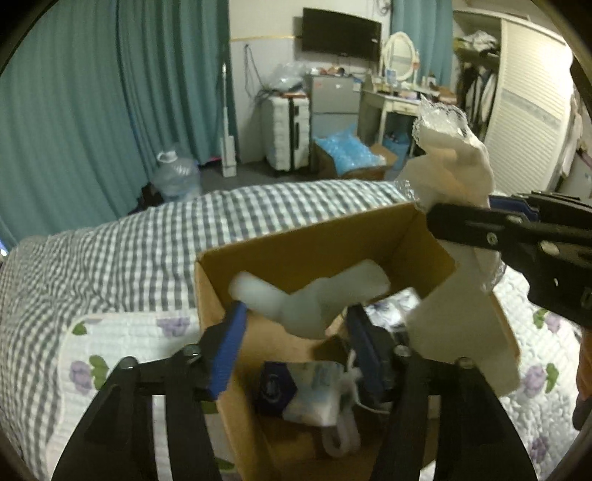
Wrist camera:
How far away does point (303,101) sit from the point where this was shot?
~131.9 cm
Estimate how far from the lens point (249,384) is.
~18.6 cm
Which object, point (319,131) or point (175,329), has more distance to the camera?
Point (319,131)
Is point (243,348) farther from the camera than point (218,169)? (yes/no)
No
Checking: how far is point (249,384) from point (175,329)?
~10.8 cm
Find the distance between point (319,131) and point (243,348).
~164.3 cm
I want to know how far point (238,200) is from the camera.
~34.4 cm
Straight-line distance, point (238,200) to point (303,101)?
~134.9 cm
